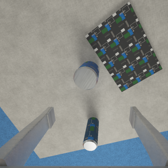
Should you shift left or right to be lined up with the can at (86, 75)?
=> Left.
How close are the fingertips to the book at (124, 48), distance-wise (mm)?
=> 294 mm.
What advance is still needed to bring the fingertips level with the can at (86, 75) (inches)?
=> 6.9 in.
